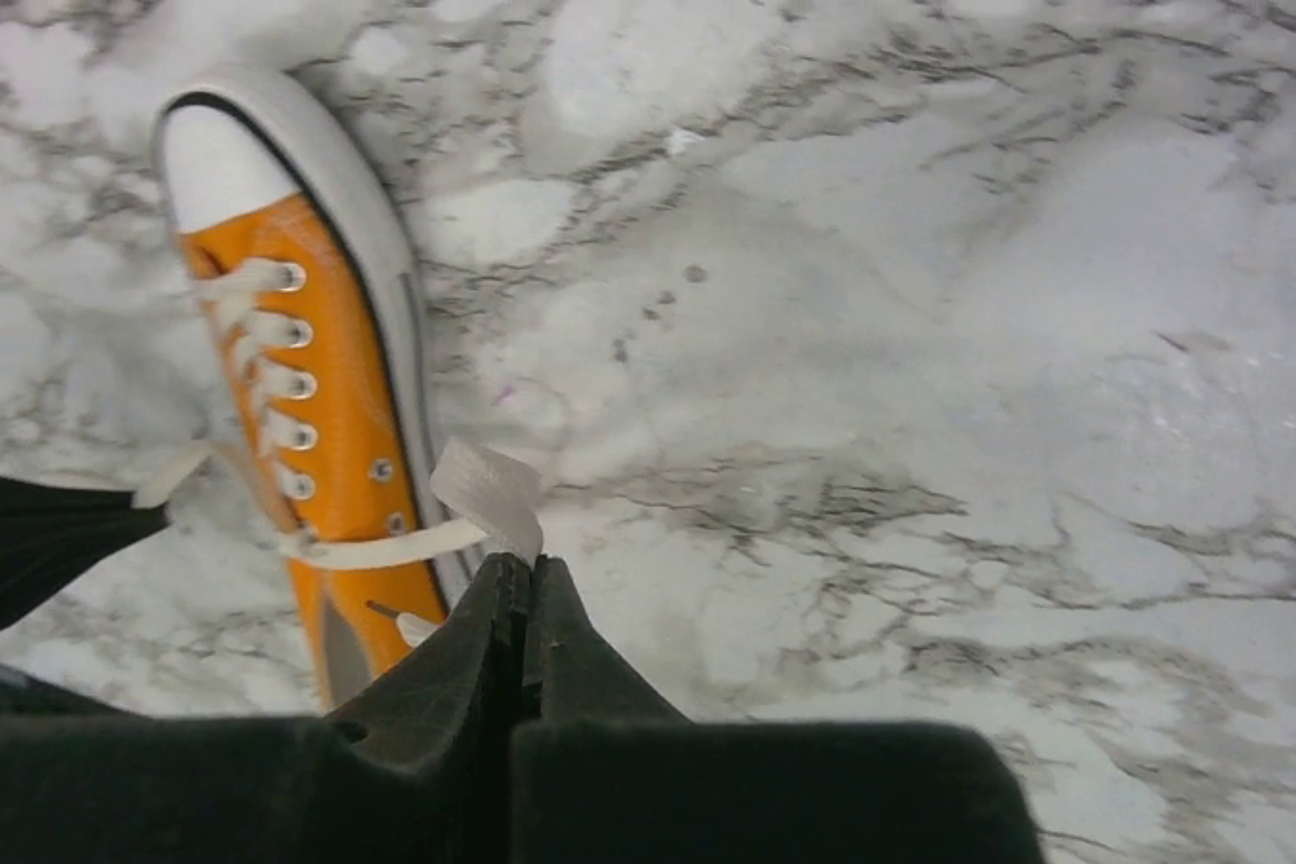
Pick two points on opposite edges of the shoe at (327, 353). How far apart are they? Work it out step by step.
Actual size ≈ 18.6 cm
Endpoints: (236, 67), (413, 620)
Size in pixels = √((413 − 236)² + (620 − 67)²) = 581 px
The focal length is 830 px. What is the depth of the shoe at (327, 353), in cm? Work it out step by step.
Depth = focal length × actual size ÷ size in pixels = 830 × 18.6 ÷ 581 = 26.6 cm
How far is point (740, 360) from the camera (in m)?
0.247
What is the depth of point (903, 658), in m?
0.260
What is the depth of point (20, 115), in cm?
35.5
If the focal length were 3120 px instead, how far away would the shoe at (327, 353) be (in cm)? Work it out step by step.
Depth = focal length × actual size ÷ size in pixels = 3120 × 18.6 ÷ 581 = 99.9 cm
